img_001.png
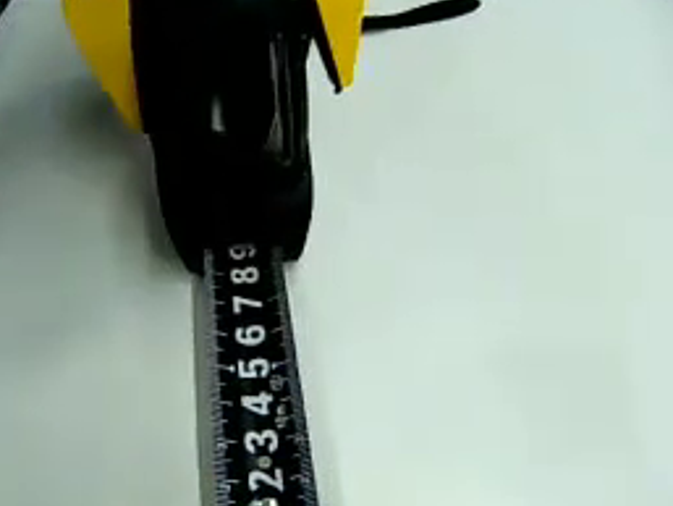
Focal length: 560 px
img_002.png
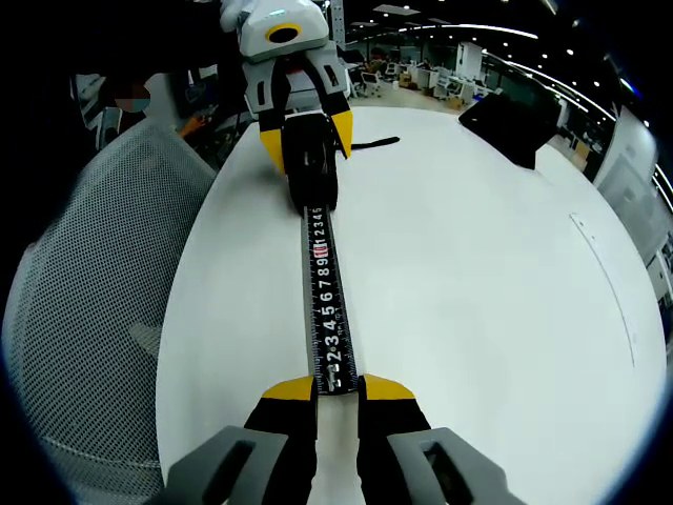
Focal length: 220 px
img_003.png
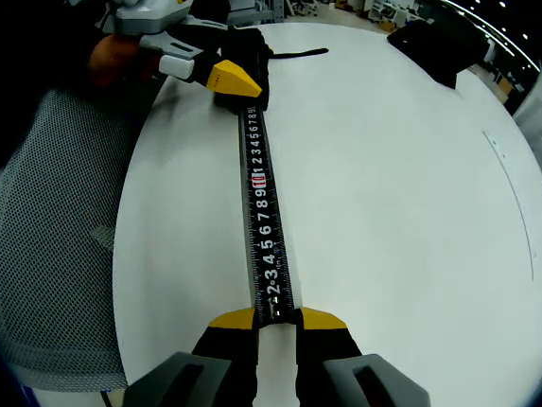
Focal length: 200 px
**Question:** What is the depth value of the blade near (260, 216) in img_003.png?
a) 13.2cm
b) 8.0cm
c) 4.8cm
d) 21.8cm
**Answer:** a) 13.2cm

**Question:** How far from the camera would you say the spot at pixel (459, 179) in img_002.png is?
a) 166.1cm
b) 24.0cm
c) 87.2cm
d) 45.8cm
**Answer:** b) 24.0cm

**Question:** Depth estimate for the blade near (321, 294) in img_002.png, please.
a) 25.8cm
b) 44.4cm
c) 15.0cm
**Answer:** c) 15.0cm

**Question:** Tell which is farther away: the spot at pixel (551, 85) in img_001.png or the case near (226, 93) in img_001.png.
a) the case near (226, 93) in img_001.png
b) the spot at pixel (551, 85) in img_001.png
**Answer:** b) the spot at pixel (551, 85) in img_001.png

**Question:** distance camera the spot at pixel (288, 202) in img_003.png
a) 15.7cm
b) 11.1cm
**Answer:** a) 15.7cm

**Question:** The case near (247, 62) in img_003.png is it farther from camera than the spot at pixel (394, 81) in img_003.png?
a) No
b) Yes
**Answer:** a) No

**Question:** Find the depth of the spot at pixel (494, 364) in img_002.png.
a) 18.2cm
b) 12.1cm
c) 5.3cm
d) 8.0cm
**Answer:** b) 12.1cm

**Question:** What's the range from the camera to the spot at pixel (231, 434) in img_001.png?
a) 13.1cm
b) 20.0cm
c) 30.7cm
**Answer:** a) 13.1cm

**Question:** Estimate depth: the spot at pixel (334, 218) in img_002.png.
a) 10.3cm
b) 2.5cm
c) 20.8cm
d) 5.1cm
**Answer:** c) 20.8cm

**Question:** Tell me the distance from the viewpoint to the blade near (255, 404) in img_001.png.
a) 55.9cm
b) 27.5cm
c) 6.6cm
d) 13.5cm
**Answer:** d) 13.5cm

